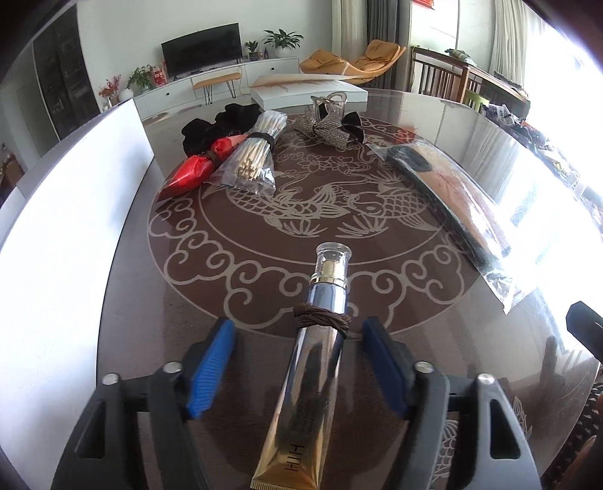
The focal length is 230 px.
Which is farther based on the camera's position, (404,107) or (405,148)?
(404,107)

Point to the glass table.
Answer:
(264, 271)

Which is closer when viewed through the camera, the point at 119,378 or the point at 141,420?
the point at 119,378

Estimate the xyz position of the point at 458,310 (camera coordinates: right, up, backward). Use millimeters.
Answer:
(109, -32, -125)

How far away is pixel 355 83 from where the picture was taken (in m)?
1.571

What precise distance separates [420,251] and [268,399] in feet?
0.461

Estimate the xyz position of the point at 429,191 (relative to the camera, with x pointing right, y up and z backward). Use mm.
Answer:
(119, 63, -175)

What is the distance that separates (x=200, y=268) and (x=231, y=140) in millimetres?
147

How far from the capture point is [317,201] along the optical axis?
186mm

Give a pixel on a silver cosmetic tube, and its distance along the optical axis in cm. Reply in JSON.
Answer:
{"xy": [315, 362], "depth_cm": 9.6}

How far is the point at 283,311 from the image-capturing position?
13.3cm

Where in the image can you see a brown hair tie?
[320,320]

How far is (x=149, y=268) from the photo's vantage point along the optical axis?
15.5 cm

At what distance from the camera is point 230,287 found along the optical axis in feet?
0.470

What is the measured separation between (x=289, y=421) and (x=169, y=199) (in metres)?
0.217

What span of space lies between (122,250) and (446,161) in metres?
0.347

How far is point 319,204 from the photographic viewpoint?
18.4cm

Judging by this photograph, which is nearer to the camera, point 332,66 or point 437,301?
point 437,301

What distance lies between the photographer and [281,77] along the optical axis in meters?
0.349

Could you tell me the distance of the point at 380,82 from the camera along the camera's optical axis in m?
1.828
